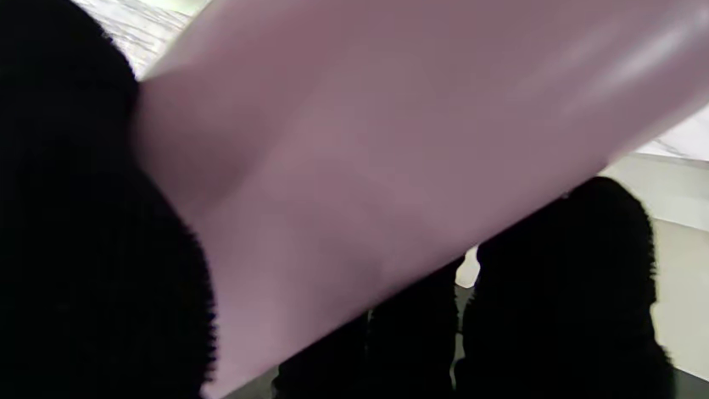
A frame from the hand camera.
Compare the depth of point (320, 285) and point (669, 236); which is closer to the camera?

point (320, 285)

How far do you reckon point (201, 173) is from point (242, 33)?

2.4 centimetres

From point (616, 57), how far is the pink thermos near (429, 115)?

3.0 centimetres

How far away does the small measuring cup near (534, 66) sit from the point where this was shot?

This image doesn't seem to have a small measuring cup in it.

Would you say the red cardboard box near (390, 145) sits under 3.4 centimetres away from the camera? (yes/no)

I can't answer that: there isn't a red cardboard box in the photo.

